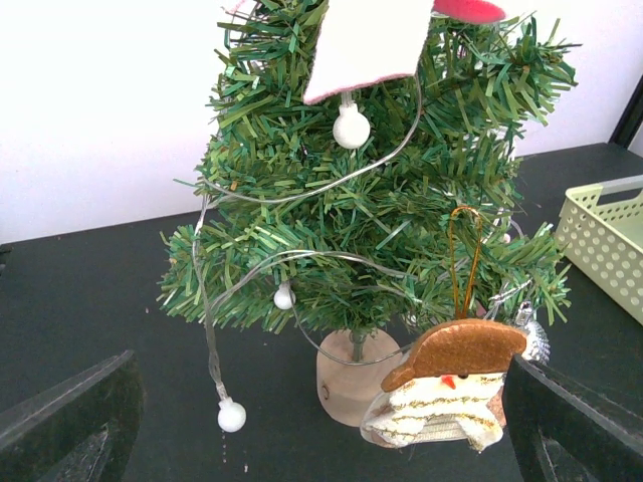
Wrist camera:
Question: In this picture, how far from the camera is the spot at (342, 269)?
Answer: Around 19.1 cm.

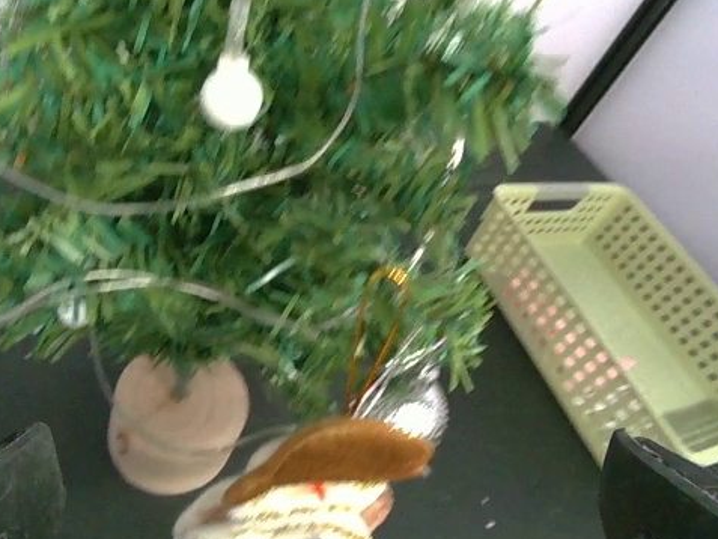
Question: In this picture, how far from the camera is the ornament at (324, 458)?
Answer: Around 16.1 cm.

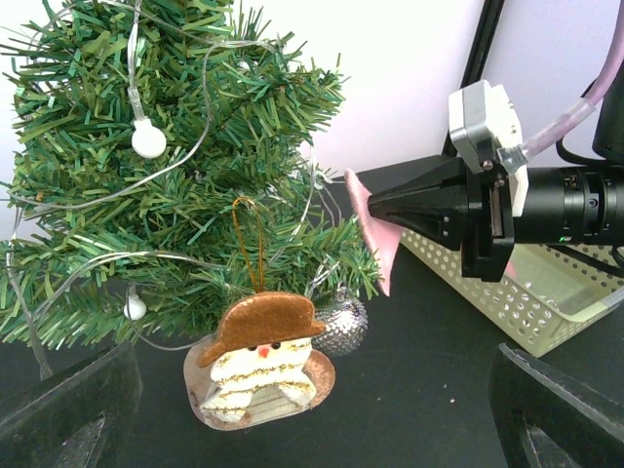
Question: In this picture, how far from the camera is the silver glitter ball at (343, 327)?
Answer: Around 25.7 cm.

